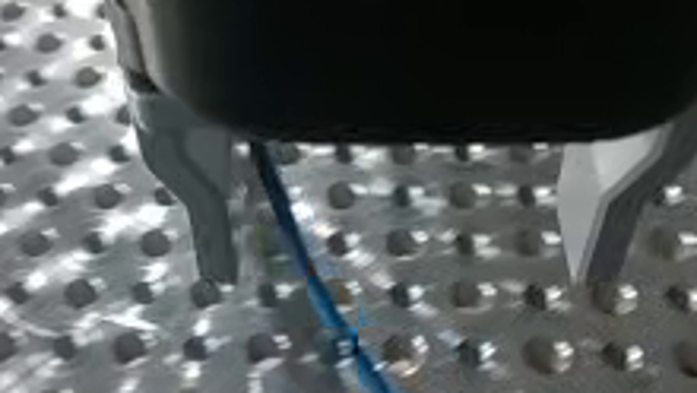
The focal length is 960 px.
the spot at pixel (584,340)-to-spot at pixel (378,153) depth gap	3.8 cm.
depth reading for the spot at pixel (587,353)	19.1 cm.
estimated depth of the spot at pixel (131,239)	22.0 cm.
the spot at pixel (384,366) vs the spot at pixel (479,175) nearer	The spot at pixel (384,366).
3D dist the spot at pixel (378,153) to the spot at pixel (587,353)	7.0 cm.
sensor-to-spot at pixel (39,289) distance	21.2 cm.
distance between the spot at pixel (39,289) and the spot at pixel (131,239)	2.3 cm.
